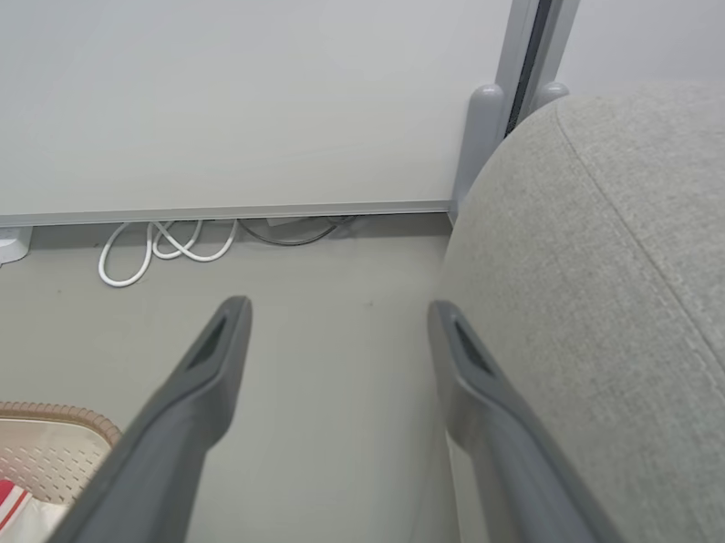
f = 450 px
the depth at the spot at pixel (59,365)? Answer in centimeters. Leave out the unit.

51.3

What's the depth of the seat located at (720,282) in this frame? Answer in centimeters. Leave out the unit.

15.3

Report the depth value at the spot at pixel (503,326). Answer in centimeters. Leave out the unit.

23.5

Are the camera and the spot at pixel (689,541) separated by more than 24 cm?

No

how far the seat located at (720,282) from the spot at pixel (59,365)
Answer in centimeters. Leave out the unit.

61.8

